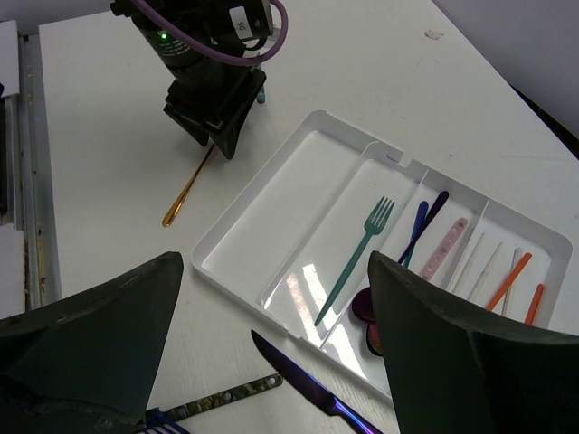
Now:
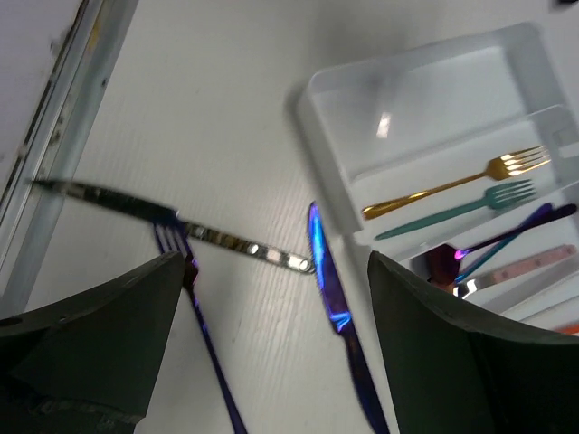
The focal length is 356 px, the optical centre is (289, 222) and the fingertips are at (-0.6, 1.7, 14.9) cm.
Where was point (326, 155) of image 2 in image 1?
[233, 295]
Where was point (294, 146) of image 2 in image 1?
[214, 300]
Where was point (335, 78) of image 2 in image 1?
[207, 242]
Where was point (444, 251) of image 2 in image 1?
[366, 293]
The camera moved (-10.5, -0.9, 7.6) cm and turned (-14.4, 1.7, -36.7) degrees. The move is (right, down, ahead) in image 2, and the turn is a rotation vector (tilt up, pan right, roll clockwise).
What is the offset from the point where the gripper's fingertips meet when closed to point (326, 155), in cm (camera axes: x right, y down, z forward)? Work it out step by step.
Same point in image 1: (233, 295)
Lens distortion: small
Corrected for the turn = (233, 295) rotated by (14.4, -1.7, 36.7) degrees = (218, 160)
Disparity in x = 218 - 326 = -108 px
Pixels from centre = 218 - 289 = -71 px
Depth = (focal length * move right - pixels from centre * move ahead) / disparity = (356 * (-10.5) - (-71) * 7.6) / (-108) = (-3738 - (-539.6)) / (-108) = -3198.4 / (-108) = 29.6 cm
Right of the camera = (x - centre x) * depth / focal length = (326 - 289) * 29.6 / 356 = 3.1 cm
Down from the camera = (y - centre y) * depth / focal length = (155 - 222) * 29.6 / 356 = -5.6 cm
From the fingertips = (right, down, depth) - fingertips = (3.1, -5.6, 29.6) - (-0.6, 1.7, 14.9) = (3.7, -7.3, 14.7) cm
Is that point where the fingertips would close? no
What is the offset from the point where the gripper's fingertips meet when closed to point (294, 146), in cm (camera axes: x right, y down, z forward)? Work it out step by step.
Same point in image 1: (214, 300)
Lens distortion: small
Corrected for the turn = (214, 300) rotated by (14.4, -1.7, 36.7) degrees = (200, 152)
Disparity in x = 200 - 294 = -94 px
Pixels from centre = 200 - 289 = -89 px
Depth = (focal length * move right - pixels from centre * move ahead) / disparity = (356 * (-10.5) - (-89) * 7.6) / (-94) = (-3738 - (-676.4)) / (-94) = -3061.6 / (-94) = 32.6 cm
Right of the camera = (x - centre x) * depth / focal length = (294 - 289) * 32.6 / 356 = 0.5 cm
Down from the camera = (y - centre y) * depth / focal length = (146 - 222) * 32.6 / 356 = -7.0 cm
From the fingertips = (right, down, depth) - fingertips = (0.5, -7.0, 32.6) - (-0.6, 1.7, 14.9) = (1.1, -8.7, 17.7) cm
Is that point where the fingertips would close? no
